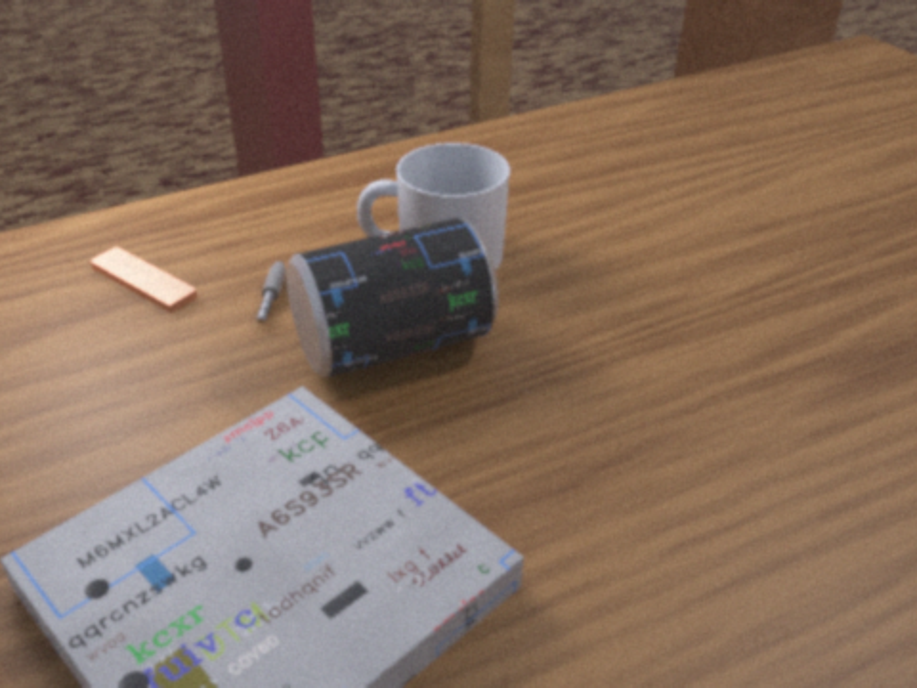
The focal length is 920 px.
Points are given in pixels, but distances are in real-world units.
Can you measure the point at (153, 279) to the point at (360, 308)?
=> about 7.4 in
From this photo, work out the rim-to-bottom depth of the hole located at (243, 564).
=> about 0.3 in
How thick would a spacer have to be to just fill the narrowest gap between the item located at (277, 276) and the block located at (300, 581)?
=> about 3.5 in
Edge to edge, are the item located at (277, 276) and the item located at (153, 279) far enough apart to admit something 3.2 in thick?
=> no
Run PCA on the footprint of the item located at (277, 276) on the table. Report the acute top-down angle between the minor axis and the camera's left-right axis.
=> about 1°
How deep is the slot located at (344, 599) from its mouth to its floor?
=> about 0.5 in
